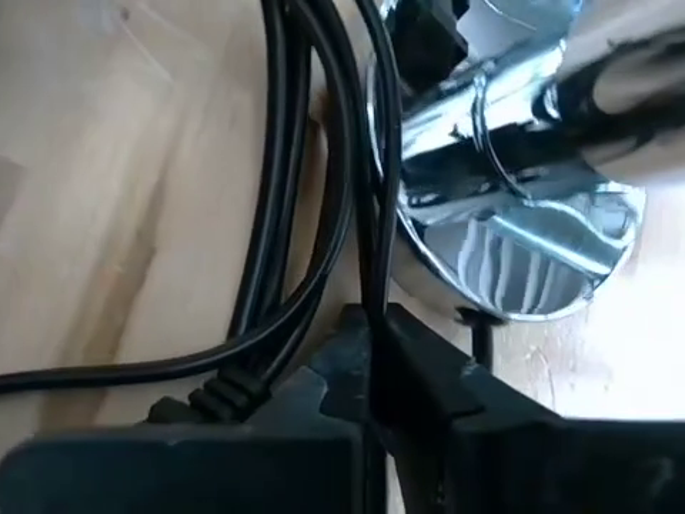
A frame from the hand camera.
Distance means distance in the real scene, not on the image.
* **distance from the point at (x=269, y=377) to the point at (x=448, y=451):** 0.044 meters
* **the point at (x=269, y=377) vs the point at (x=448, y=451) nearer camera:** the point at (x=448, y=451)
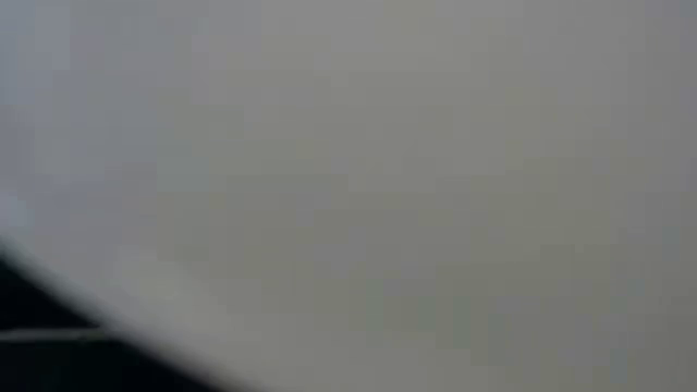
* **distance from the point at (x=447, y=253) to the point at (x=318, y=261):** 0.012 meters
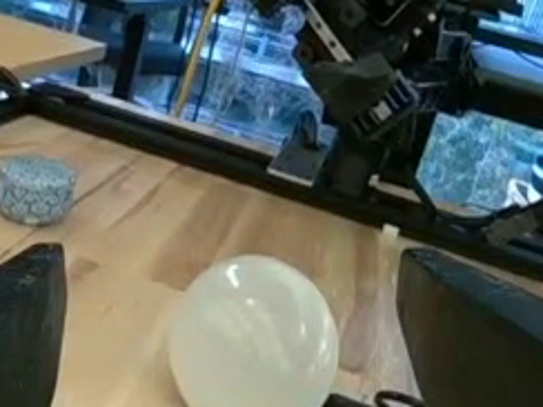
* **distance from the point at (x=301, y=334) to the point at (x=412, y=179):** 0.453 meters
